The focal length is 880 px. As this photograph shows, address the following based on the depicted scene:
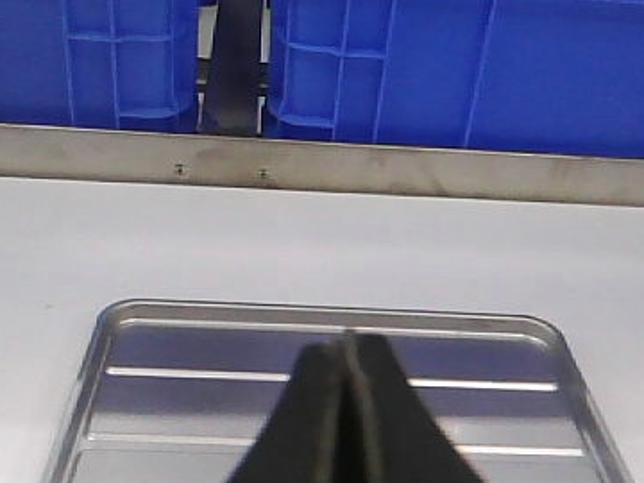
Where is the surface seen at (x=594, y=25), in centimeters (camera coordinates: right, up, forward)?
(17.4, 13.7, 55.2)

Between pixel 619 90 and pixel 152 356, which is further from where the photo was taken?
pixel 619 90

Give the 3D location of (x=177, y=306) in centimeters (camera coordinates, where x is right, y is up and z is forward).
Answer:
(-7.4, -3.3, 46.1)

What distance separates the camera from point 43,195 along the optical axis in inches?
22.56

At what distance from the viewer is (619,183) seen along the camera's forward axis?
0.62 m

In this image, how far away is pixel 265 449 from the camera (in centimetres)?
8.9

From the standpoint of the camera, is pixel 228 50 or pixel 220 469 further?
pixel 228 50

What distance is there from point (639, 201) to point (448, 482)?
58.8 cm

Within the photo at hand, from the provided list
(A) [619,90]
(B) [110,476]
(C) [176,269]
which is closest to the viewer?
(B) [110,476]

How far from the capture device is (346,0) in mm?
542

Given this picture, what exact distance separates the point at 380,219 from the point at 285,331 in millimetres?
145

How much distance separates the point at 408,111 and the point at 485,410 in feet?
0.79

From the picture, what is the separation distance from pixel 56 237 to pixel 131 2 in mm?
151

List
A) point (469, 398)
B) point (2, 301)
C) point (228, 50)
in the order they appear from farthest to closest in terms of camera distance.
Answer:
point (228, 50)
point (2, 301)
point (469, 398)

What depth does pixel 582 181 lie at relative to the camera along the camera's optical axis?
0.62 m

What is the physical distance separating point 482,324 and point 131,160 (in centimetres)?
26.6

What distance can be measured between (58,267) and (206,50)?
0.906ft

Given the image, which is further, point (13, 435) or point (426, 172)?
point (426, 172)

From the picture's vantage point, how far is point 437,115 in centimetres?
59.7

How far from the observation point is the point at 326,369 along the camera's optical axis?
0.10 metres

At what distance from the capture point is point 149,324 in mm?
457

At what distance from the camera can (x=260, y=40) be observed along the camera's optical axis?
2.387ft

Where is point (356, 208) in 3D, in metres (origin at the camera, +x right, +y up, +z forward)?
(0.024, 0.022, 0.593)
